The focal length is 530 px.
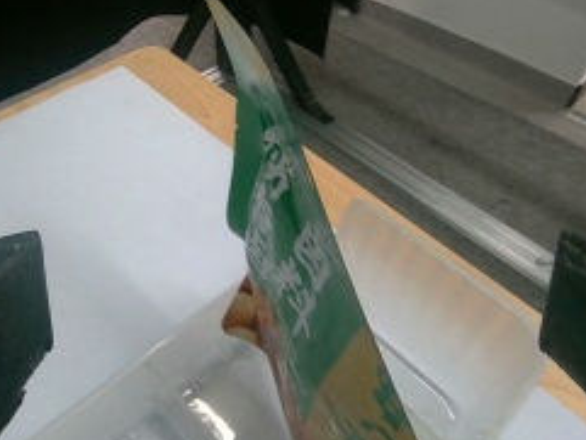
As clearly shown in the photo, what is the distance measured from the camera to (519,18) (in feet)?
5.104

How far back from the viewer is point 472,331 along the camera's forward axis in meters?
0.280

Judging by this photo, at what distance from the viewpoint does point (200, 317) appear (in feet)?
0.938

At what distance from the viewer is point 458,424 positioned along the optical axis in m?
0.299

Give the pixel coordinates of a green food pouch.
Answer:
(307, 305)

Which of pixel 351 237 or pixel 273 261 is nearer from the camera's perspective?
pixel 273 261

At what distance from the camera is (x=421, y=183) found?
1.385 meters

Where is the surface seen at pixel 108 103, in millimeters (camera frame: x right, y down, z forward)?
(-173, -109, 482)

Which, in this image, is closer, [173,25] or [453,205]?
[453,205]

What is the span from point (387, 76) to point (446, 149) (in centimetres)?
34.3

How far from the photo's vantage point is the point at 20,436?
0.950ft

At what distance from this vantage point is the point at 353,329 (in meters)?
0.144

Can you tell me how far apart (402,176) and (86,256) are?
1.119 meters

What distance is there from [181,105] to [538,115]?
4.445 feet

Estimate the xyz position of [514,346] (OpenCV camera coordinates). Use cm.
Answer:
(10.4, 6.0, 25.9)

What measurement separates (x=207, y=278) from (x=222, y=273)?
0.011m

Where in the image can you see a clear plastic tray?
(451, 319)

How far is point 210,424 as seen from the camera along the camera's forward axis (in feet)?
0.981

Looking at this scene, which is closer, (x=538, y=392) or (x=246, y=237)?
(x=246, y=237)
